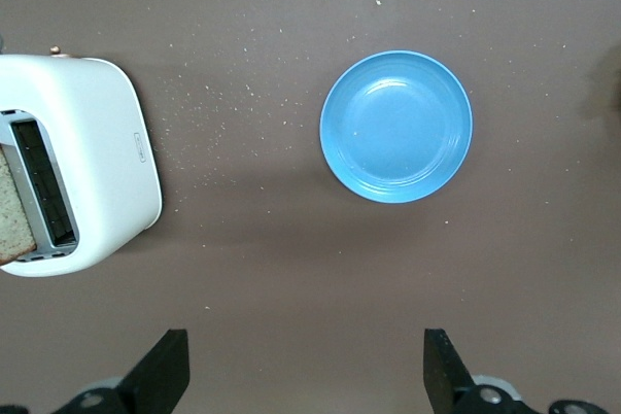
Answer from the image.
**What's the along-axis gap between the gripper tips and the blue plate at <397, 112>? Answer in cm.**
37.7 cm

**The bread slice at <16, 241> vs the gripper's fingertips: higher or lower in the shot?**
higher

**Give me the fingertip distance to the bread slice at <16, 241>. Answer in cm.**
36.8 cm

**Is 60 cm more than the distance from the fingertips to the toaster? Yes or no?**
yes

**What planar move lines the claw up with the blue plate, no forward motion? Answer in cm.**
9.4 cm right, 12.8 cm up

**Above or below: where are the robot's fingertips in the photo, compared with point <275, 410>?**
above

